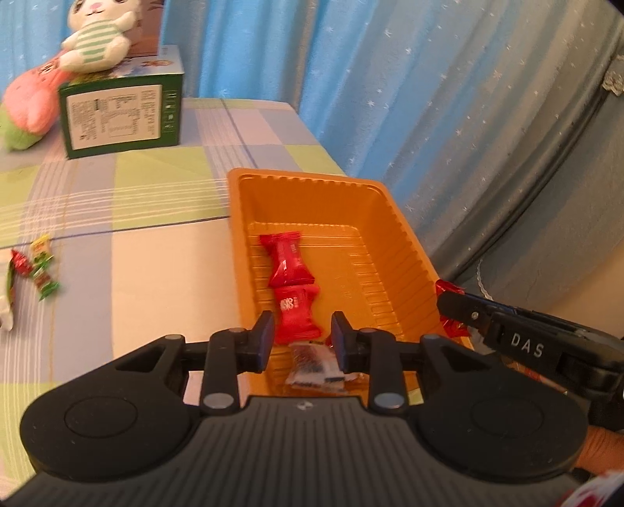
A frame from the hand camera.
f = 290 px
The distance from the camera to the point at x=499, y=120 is 75.0 centimetres.
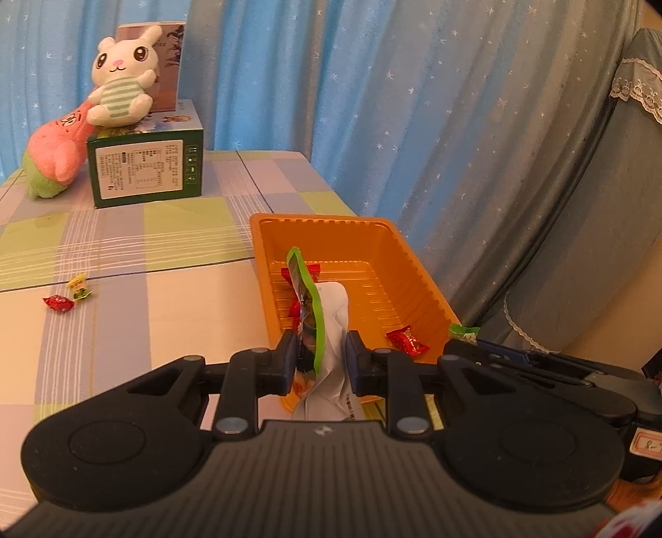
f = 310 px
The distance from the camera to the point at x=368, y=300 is 42.4 centimetres.
